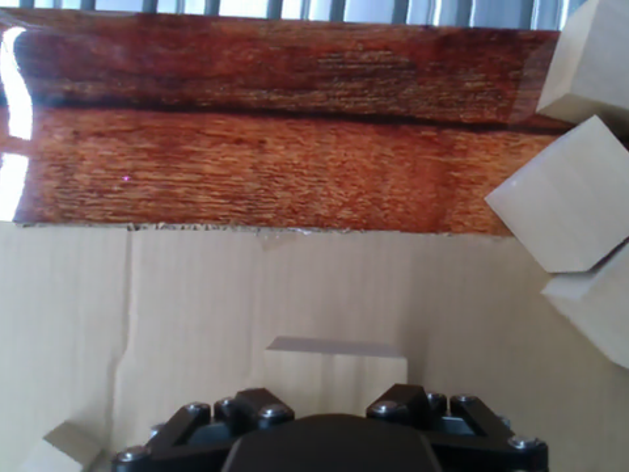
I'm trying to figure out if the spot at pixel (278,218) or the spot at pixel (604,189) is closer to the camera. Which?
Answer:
The spot at pixel (604,189).
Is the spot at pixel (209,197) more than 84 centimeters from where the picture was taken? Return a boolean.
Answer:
False
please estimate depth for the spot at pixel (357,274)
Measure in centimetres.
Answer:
~37.6 centimeters.
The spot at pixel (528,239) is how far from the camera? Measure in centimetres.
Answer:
~35.1 centimeters.
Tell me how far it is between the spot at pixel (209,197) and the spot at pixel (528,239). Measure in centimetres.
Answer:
~20.2 centimeters.
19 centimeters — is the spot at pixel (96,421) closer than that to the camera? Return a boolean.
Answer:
False
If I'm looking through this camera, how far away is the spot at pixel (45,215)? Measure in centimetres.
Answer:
~39.2 centimeters.
